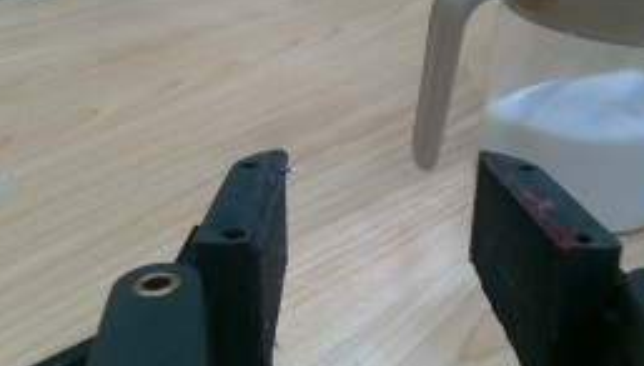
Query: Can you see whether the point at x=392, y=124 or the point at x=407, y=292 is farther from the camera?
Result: The point at x=392, y=124.
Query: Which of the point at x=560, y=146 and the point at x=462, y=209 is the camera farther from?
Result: The point at x=462, y=209.
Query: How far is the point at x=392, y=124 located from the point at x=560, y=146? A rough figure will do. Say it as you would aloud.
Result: Ten centimetres.
